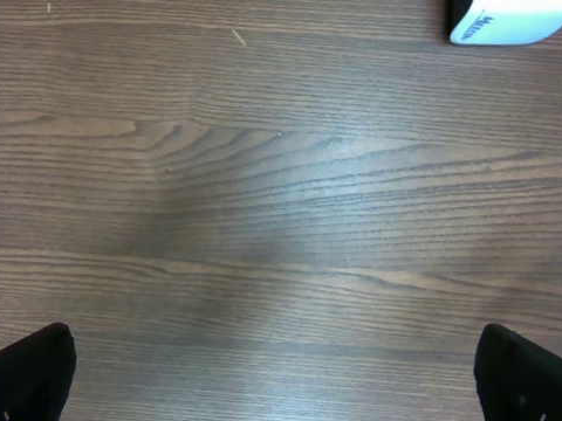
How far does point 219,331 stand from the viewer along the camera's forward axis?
1.145ft

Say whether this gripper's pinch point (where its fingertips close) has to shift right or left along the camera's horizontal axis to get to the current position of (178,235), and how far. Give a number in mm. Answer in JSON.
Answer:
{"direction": "left", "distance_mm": 90}

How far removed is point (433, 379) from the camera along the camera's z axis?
0.36m

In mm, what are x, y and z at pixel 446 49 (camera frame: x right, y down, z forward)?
(152, -148, 353)

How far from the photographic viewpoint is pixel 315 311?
1.156ft

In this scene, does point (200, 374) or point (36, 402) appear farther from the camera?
point (200, 374)

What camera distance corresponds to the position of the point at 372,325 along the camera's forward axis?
355 millimetres

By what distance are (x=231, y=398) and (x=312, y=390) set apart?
0.248 ft

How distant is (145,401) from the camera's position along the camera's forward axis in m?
0.35

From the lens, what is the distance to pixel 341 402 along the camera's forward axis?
35.6cm

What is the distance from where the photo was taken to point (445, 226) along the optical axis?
14.04 inches

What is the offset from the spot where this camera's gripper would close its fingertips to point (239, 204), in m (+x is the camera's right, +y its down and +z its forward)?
(-0.034, -0.040, 0.252)

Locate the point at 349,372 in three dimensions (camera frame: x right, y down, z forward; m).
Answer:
(0.064, 0.151, 0.355)

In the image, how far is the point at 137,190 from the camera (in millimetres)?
343

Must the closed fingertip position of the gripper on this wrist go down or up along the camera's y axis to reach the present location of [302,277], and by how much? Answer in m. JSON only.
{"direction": "down", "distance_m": 0.028}

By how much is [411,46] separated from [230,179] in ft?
0.68

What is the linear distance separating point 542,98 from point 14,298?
20.62 inches

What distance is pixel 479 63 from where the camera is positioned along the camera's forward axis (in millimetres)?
355

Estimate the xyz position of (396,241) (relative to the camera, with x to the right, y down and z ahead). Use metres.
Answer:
(0.106, 0.029, 0.355)

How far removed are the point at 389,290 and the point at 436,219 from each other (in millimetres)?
79

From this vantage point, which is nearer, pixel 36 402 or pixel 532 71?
pixel 36 402

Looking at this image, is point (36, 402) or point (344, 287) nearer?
point (36, 402)

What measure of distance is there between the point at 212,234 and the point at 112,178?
10.4 cm

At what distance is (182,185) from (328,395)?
0.24 m

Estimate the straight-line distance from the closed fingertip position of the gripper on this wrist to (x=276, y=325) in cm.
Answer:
26.6
